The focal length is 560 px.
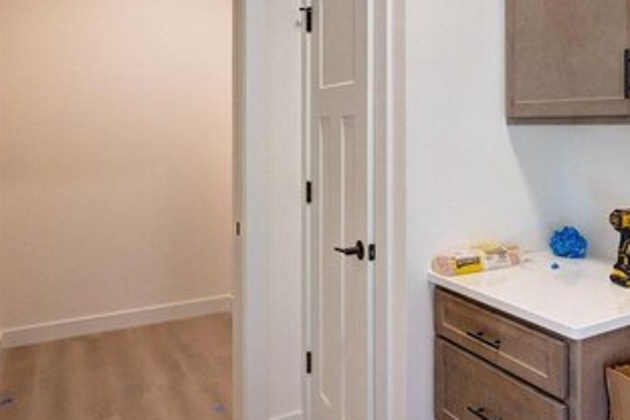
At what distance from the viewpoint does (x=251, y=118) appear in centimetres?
249

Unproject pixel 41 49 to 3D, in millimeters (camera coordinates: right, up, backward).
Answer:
(-1718, 1065, -3945)

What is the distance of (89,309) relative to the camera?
4279 mm

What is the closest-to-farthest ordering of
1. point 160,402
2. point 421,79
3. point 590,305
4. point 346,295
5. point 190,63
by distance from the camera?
point 590,305
point 421,79
point 346,295
point 160,402
point 190,63

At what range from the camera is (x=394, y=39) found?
1.80 m

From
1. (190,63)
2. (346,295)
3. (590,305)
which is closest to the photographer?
(590,305)

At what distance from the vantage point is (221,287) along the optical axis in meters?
4.59

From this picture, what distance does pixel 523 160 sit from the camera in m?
1.97

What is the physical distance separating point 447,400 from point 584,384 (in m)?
0.61

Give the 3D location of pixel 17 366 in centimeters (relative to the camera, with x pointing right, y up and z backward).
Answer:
(-166, -87, -382)

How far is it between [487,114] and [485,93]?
0.07 metres

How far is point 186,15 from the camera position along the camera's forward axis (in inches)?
165

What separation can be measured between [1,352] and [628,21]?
3.95m

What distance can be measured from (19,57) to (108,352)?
6.37ft

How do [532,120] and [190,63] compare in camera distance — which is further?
[190,63]

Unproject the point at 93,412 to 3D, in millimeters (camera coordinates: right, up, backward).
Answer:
(-1028, -963, -3176)

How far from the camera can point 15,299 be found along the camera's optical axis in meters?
4.11

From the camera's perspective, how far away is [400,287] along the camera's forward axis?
190 cm

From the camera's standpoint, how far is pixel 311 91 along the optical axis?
2.49 metres

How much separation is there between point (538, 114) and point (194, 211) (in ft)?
10.4

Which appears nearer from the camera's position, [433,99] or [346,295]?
[433,99]

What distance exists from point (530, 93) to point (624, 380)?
92cm

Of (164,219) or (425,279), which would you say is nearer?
(425,279)
